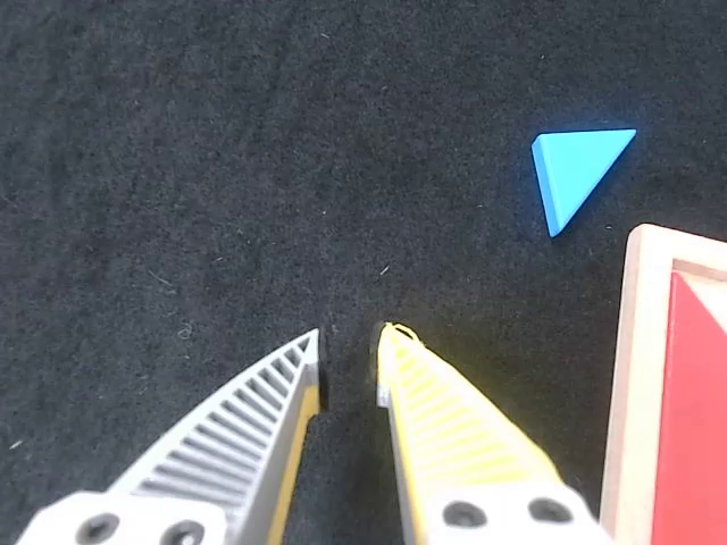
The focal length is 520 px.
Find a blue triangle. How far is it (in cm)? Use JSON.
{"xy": [577, 169], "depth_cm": 16.4}
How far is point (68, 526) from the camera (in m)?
0.072
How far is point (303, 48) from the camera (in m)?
0.186
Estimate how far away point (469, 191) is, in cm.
17.1
